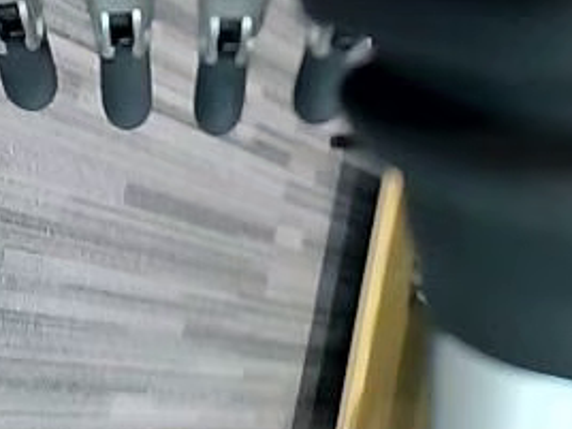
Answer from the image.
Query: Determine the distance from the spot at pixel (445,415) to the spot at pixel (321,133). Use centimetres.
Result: 95.4 centimetres
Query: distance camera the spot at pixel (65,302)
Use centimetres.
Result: 71.7 centimetres
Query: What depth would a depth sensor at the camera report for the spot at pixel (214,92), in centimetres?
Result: 14.3 centimetres
